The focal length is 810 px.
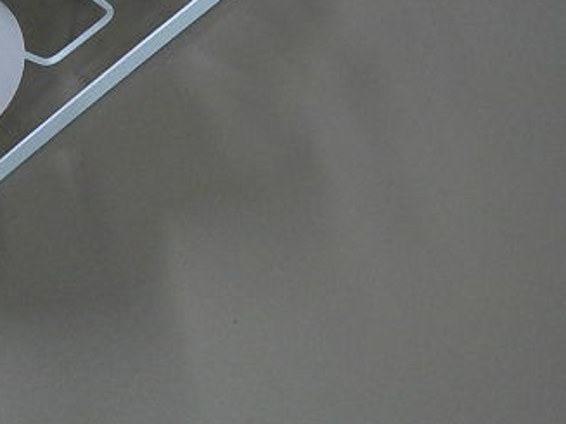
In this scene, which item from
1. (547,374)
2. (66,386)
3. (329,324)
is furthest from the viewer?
(66,386)

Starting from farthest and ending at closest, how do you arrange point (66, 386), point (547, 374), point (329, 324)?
point (66, 386), point (329, 324), point (547, 374)

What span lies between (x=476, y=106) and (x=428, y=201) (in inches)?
1.92

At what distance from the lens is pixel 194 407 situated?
380 millimetres

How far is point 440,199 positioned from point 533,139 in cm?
5.0

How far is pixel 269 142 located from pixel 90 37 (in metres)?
0.107

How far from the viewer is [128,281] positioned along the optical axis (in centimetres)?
39.4

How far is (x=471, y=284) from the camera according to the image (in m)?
0.353

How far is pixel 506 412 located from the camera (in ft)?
1.131

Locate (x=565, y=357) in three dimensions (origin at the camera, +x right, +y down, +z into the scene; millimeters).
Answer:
(121, 63, 340)

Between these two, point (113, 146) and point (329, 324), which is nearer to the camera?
point (329, 324)

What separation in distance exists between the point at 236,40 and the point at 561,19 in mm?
154

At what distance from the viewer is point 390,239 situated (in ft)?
1.194

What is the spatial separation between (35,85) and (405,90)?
0.610ft

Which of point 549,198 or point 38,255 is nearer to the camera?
point 549,198

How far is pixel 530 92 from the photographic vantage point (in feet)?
1.161

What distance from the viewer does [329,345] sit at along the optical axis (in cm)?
36.7

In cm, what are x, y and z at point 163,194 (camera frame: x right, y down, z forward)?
(-5.7, -0.9, 39.4)

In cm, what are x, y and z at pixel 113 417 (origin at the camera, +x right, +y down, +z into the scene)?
(-7.9, 9.6, 39.0)

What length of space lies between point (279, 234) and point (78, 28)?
147mm

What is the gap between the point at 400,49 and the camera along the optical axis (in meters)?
0.371

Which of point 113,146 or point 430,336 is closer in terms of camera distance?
point 430,336

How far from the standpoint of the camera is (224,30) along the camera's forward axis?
39.4 centimetres
